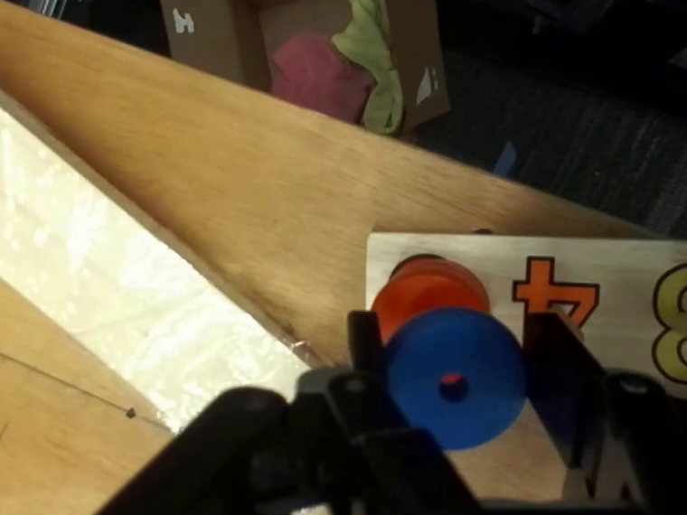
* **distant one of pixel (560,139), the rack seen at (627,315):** Pixel (560,139).
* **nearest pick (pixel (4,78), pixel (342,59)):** Pixel (4,78).
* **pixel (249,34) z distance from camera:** 1.026 meters.
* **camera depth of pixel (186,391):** 0.246 meters.
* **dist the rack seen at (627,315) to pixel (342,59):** 0.898 meters.
